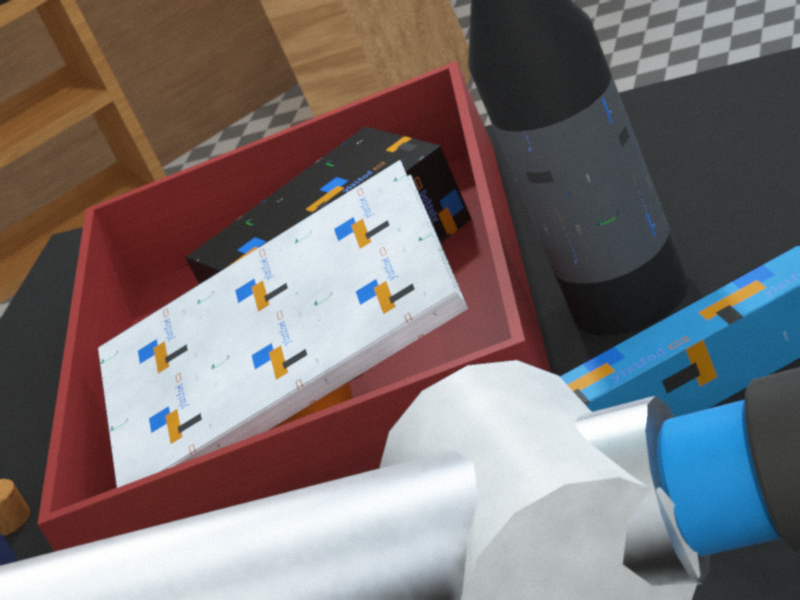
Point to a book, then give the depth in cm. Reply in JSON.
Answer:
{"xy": [278, 328], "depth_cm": 119.2}

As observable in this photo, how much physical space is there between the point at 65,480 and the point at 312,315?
179 mm

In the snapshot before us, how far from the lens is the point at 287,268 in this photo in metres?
1.234

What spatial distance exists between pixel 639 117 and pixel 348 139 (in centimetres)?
21.1

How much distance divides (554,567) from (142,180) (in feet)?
6.509

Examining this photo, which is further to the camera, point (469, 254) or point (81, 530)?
point (469, 254)

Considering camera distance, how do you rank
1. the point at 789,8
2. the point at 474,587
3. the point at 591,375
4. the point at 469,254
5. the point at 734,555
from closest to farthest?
the point at 474,587 < the point at 734,555 < the point at 591,375 < the point at 469,254 < the point at 789,8

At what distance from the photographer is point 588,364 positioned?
3.611ft

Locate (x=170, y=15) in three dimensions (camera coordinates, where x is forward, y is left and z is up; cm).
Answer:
(398.6, 46.7, 57.9)

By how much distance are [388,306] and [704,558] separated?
0.330m

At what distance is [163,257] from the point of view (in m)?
1.490

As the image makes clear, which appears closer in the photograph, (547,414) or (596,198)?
(547,414)

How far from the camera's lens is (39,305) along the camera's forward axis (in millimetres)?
1546

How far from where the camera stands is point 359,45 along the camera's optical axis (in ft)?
10.986

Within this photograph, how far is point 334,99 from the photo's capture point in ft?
11.225

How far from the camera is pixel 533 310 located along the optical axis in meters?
1.241

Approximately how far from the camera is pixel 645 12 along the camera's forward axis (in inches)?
149.32

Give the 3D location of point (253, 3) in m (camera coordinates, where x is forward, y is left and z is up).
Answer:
(4.063, 0.304, 0.615)
